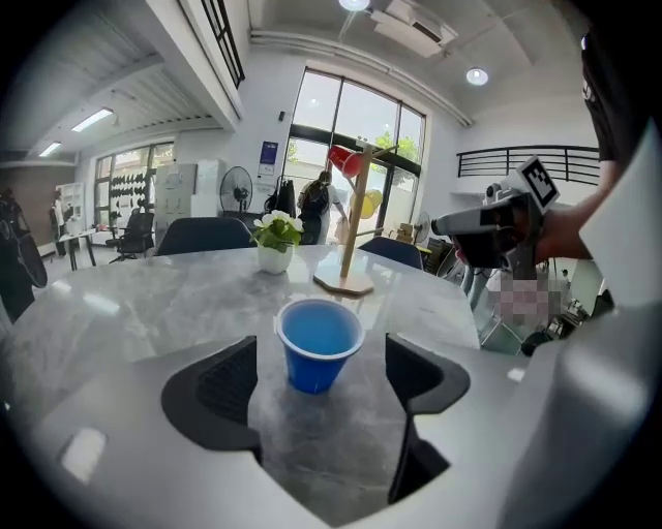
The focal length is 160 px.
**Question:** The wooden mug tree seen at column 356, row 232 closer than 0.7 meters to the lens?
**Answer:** Yes

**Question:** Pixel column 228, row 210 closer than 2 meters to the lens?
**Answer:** No

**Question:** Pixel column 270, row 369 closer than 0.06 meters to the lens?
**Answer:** No

